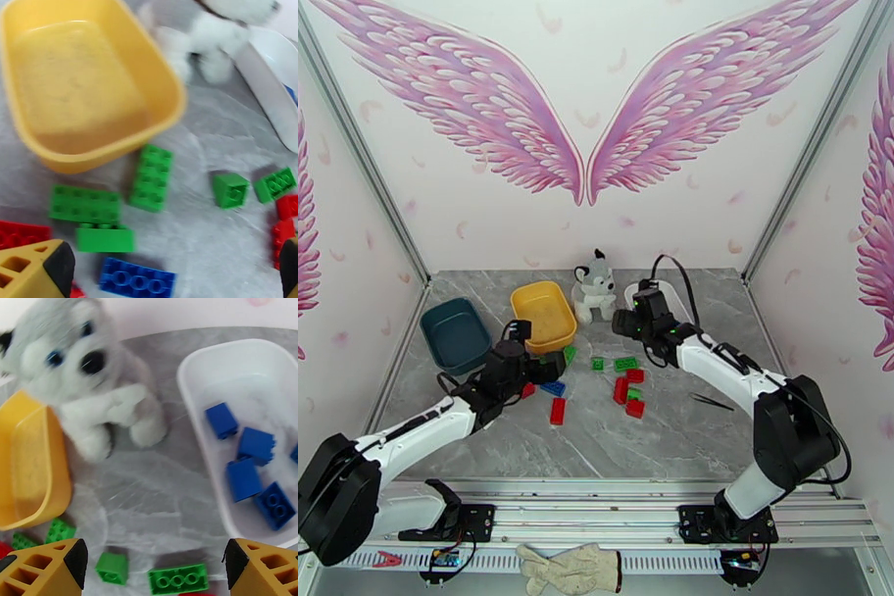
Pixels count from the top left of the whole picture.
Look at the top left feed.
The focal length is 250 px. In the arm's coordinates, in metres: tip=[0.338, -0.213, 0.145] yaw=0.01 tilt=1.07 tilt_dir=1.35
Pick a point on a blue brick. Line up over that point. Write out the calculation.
Blue brick: at (137, 280)
Where the gripper would land: (125, 259)
Offset right in the picture ≈ 0.012 m
Offset up in the picture ≈ -0.019 m
Picture right, in the arm's axes = (cos(yaw), sin(yaw)) = (cos(0.01), sin(0.01)) = (1.000, 0.010)
Picture up, in the arm's axes = (-sin(yaw), cos(yaw)) = (-0.010, 1.000)
Move = offset right × picture right + offset up × picture up = 0.012 × (1.000, 0.010) + (-0.019) × (-0.010, 1.000) = (0.012, -0.019) m
Goal = tip + move = (0.338, -0.213) + (0.012, -0.019) = (0.350, -0.232) m
Distance to move = √(0.012² + (-0.019)²) = 0.022 m
Lined up before moving (within 0.02 m)? 0.022 ≥ 0.02, so no
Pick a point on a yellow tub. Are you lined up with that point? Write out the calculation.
Yellow tub: at (87, 82)
Where the gripper would land: (125, 259)
Offset right in the picture ≈ -0.062 m
Offset up in the picture ≈ 0.189 m
Picture right, in the arm's axes = (cos(yaw), sin(yaw)) = (cos(0.01), sin(0.01)) = (1.000, 0.010)
Picture up, in the arm's axes = (-sin(yaw), cos(yaw)) = (-0.010, 1.000)
Move = offset right × picture right + offset up × picture up = -0.062 × (1.000, 0.010) + 0.189 × (-0.010, 1.000) = (-0.064, 0.188) m
Goal = tip + move = (0.338, -0.213) + (-0.064, 0.188) = (0.274, -0.025) m
Distance to move = √((-0.064)² + 0.188²) = 0.199 m
Lined up (within 0.02 m)? 0.199 ≥ 0.02, so no
